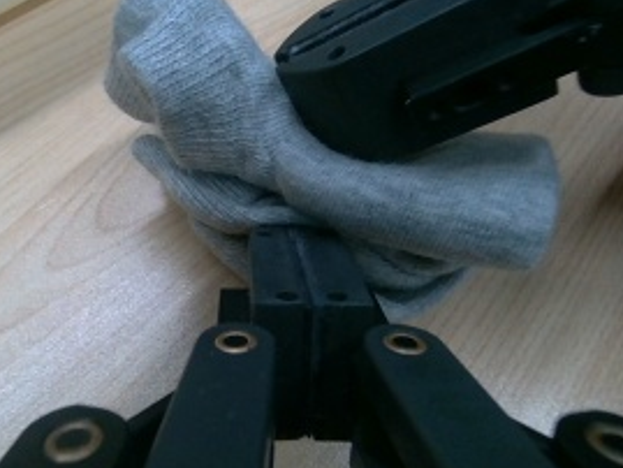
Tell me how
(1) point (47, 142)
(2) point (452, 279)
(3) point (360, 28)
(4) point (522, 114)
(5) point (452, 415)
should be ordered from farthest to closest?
(4) point (522, 114)
(1) point (47, 142)
(2) point (452, 279)
(3) point (360, 28)
(5) point (452, 415)

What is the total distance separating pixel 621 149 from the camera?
15.8 cm

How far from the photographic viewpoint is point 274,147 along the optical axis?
8.7 centimetres

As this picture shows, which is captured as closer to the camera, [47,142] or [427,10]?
[427,10]

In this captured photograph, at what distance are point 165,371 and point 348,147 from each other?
0.060 m

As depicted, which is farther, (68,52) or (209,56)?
(68,52)

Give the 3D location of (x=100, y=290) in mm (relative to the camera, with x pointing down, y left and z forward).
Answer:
(13, 49, 110)

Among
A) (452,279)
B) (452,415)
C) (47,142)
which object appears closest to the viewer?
(452,415)

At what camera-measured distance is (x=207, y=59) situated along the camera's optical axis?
7.9 cm

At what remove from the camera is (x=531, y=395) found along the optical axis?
11.4 centimetres

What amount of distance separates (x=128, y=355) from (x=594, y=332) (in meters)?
0.106

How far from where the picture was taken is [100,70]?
14.6cm

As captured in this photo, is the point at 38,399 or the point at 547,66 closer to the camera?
the point at 547,66

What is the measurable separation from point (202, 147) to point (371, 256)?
3.6 centimetres

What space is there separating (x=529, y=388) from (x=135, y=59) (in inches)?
4.07

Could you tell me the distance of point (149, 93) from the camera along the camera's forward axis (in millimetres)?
81

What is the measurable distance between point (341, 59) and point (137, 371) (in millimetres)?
74

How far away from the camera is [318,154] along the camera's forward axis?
0.086 metres

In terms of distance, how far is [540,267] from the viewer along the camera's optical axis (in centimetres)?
13.2

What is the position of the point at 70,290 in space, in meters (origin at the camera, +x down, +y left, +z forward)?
(0.013, 0.055, 0.109)

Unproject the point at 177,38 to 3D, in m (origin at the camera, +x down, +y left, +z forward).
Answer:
(-0.032, 0.022, 0.078)

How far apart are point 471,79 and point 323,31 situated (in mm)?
25

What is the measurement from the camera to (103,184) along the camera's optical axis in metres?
0.125
